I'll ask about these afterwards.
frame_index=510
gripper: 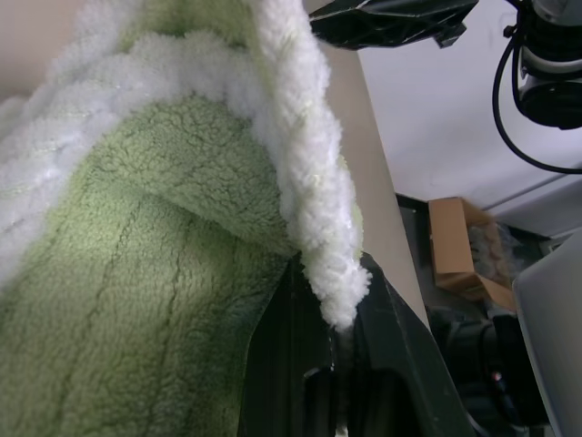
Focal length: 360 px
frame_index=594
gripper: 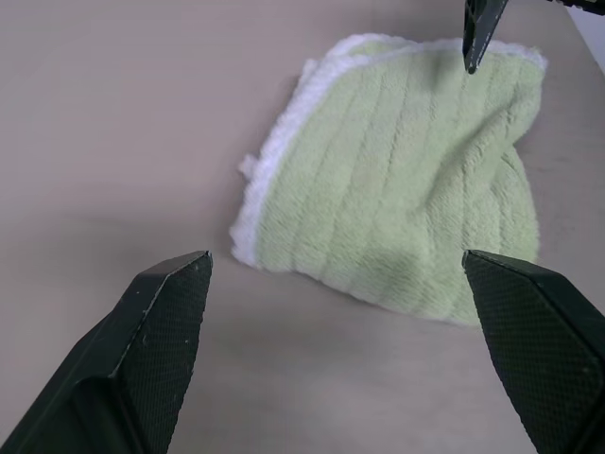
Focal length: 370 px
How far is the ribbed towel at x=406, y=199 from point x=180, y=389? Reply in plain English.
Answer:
The distance separating the ribbed towel at x=406, y=199 and point x=180, y=389 is roughly 127 millimetres.
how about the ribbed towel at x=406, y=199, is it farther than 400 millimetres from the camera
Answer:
no
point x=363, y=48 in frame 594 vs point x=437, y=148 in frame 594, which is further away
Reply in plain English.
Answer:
Of point x=363, y=48 in frame 594 and point x=437, y=148 in frame 594, the more remote from the camera is point x=363, y=48 in frame 594.
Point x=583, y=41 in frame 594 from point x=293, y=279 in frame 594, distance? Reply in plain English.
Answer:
The estimated distance from point x=293, y=279 in frame 594 to point x=583, y=41 in frame 594 is 307 millimetres.
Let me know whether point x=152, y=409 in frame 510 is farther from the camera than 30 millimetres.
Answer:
yes
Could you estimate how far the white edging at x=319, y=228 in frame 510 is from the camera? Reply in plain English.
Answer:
The estimated depth of the white edging at x=319, y=228 in frame 510 from the camera is 61 millimetres.
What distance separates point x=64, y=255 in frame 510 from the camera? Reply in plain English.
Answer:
Point x=64, y=255 in frame 510 is at a depth of 72 millimetres.
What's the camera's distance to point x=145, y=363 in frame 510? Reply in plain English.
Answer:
The distance between the lens and point x=145, y=363 in frame 510 is 74 millimetres.
